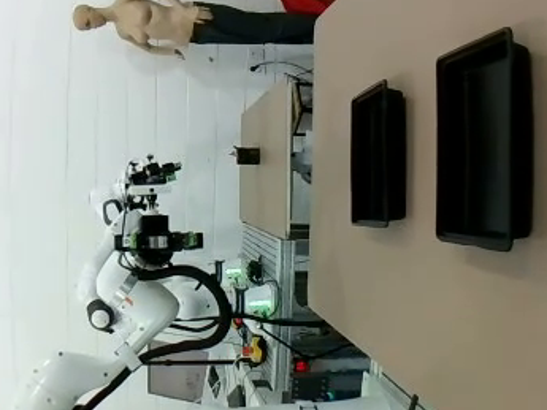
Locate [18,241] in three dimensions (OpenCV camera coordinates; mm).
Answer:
(-1609, 202, 3336)

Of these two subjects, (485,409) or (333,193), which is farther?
(333,193)

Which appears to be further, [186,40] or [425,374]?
[186,40]

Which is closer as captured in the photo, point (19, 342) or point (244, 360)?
point (244, 360)

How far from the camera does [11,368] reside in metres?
3.305

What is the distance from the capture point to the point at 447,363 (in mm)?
584

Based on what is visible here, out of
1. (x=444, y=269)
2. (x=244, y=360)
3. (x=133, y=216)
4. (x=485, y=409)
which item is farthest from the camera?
(x=244, y=360)

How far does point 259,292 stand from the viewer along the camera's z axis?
7.145 feet

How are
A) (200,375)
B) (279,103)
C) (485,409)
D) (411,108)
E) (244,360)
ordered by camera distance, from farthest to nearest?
(200,375) > (244,360) > (279,103) > (411,108) > (485,409)

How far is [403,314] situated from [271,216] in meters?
1.596

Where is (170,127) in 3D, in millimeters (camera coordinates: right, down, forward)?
(-656, -509, 3607)

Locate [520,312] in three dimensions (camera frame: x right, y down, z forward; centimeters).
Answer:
(22.0, 8.9, 46.4)

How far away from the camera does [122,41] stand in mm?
3529

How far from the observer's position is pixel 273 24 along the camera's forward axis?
330.9 cm

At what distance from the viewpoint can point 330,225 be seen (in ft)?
3.389

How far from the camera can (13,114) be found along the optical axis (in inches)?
131.27

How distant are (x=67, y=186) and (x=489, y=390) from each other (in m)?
3.304

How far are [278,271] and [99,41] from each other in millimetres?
2201

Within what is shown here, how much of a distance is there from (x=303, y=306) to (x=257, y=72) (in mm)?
2059

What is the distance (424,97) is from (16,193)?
3.215 m

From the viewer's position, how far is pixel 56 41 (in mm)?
3404

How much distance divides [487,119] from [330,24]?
584 millimetres

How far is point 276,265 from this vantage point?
7.170 ft
